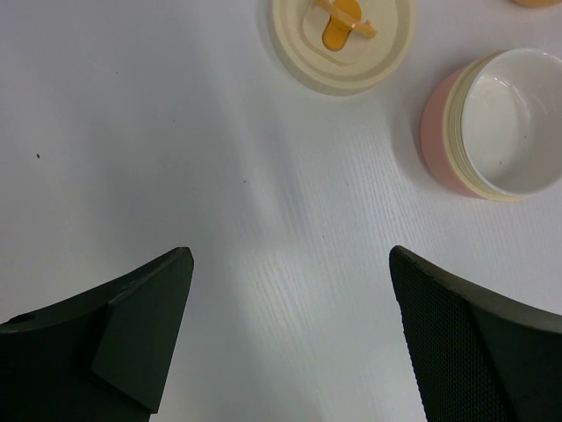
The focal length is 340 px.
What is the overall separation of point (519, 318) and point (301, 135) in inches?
8.81

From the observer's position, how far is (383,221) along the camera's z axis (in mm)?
293

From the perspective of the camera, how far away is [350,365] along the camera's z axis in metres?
0.298

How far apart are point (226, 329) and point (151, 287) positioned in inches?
7.21

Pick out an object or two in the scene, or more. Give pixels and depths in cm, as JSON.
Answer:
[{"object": "orange-print lid", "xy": [342, 40], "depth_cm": 25.9}, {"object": "pink bowl", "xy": [500, 123], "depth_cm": 29.2}]

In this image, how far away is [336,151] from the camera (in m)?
0.282

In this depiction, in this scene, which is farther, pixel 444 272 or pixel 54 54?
pixel 54 54

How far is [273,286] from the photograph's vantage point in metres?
0.281

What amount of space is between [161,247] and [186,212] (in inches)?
1.31

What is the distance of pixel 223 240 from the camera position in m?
0.272

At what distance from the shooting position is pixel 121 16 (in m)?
0.248

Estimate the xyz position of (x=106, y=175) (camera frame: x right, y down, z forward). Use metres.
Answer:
(-0.134, -0.027, 0.255)

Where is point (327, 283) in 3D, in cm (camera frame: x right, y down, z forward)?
(3.5, 6.0, 28.9)

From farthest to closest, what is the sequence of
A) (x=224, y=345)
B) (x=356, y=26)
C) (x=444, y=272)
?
(x=224, y=345)
(x=356, y=26)
(x=444, y=272)

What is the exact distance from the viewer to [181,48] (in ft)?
0.842

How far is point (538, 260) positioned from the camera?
1.064ft

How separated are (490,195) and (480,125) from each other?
6.6cm
